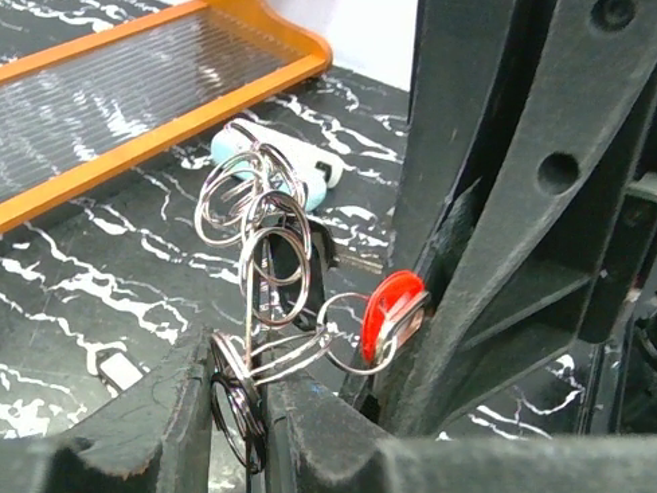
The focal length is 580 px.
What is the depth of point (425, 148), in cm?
14.2
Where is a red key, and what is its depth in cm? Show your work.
Location: (403, 284)
Opposite edges: (361, 342), (412, 273)
Size in pixels = √((412 − 361)² + (342 − 273)²) = 86 px
Real size ≈ 2.0 cm
Depth = focal length × real size / size in pixels = 580 × 2.0 / 86 = 13.5 cm
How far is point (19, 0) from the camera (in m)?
0.682
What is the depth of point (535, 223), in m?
0.126
